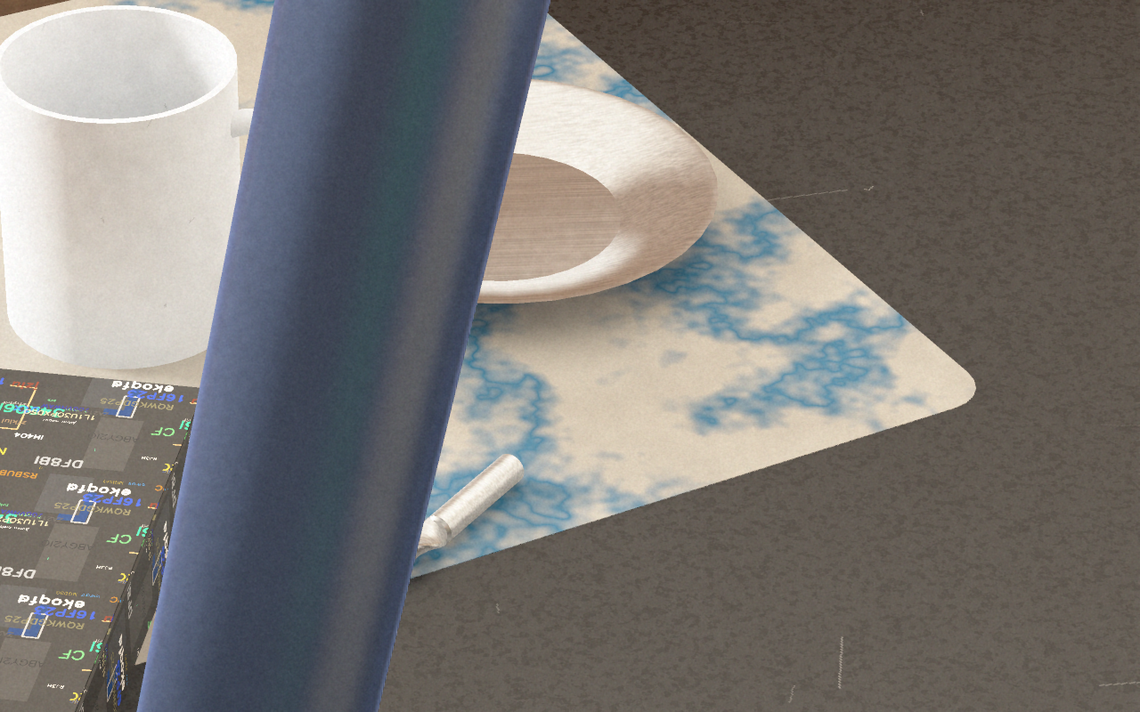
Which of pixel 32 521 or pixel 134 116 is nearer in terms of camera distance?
pixel 32 521

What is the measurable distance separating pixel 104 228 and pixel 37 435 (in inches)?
4.02

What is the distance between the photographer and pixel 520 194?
160.2cm

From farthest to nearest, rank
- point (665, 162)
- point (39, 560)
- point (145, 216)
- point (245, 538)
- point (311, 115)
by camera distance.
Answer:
point (665, 162) > point (145, 216) > point (39, 560) > point (245, 538) > point (311, 115)

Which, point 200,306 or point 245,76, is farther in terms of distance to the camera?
point 245,76

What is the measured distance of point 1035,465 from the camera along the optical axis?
4.771 feet

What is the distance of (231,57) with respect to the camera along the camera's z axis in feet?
4.86

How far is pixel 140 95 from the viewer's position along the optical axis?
153.1 cm

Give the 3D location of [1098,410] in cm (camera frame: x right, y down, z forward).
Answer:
(19.8, 2.0, 148.6)

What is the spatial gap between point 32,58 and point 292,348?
2.602 feet

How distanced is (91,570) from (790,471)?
0.887 feet

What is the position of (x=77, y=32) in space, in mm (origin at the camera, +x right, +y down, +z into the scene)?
(-187, -123, 1512)

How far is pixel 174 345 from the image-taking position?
4.909ft

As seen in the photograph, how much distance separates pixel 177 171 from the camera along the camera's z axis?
1.46 m

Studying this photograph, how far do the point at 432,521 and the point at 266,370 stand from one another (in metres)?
0.66

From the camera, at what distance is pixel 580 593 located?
1.38 m

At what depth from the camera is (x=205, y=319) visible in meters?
1.50
